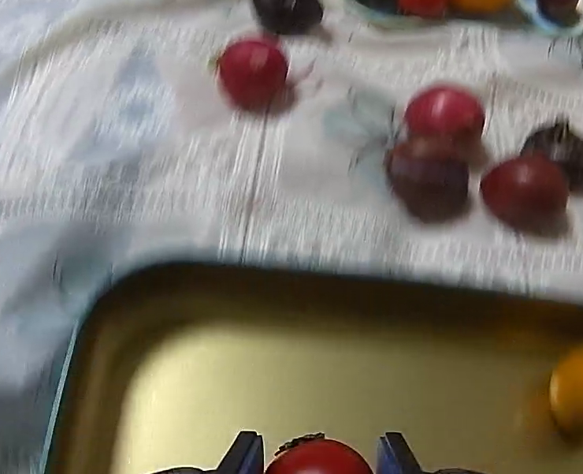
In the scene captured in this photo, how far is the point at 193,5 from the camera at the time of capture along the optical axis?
334 millimetres

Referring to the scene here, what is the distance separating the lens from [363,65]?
33.8cm

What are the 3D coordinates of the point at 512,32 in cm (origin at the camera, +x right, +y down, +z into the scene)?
(14.8, -14.3, 36.6)

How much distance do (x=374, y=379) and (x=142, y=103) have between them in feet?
0.584

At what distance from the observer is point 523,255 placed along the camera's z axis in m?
0.269

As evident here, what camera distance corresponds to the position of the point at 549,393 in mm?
232

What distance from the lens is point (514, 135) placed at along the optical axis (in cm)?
31.9

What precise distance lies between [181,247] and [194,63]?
12.0 cm

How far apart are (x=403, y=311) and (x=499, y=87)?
174 millimetres

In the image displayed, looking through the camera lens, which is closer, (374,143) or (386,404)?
(386,404)

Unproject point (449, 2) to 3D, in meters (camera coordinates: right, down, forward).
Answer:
(0.105, -0.163, 0.373)

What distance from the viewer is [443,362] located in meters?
0.235

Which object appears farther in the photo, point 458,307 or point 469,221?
point 469,221

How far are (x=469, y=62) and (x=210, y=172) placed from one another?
18.9 centimetres

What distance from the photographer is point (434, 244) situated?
0.271m

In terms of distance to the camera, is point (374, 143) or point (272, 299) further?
point (374, 143)

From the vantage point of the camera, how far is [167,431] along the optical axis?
0.209 meters
